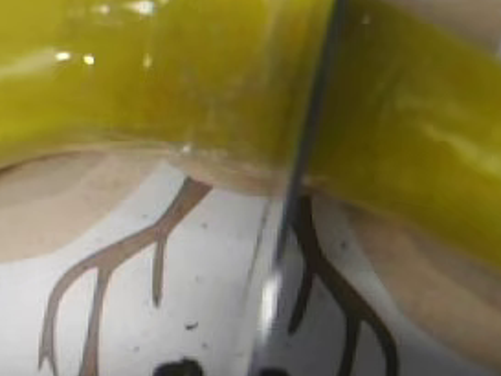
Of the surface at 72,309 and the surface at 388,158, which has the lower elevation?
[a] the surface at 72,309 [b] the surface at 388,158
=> [a] the surface at 72,309
